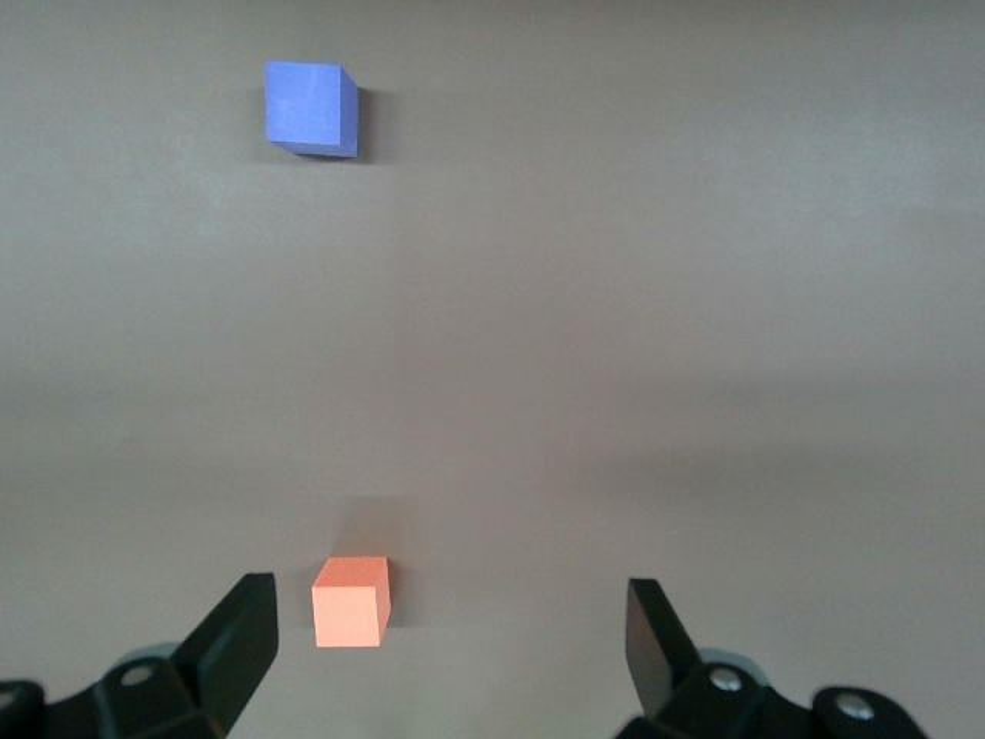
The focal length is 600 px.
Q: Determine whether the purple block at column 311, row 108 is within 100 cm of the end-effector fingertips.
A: yes
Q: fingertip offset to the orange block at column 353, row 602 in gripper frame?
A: 11.9 cm left, 20.0 cm down and 37.0 cm forward, gripper frame.
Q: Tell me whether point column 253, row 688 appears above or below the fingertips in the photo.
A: Point column 253, row 688 appears below the fingertips in the photo.
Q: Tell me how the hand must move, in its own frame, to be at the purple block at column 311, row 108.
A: Measured from the fingertips in the tool frame, the purple block at column 311, row 108 lies 13.2 cm left, 23.1 cm up and 33.5 cm forward.
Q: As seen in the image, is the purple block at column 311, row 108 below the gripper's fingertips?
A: No.
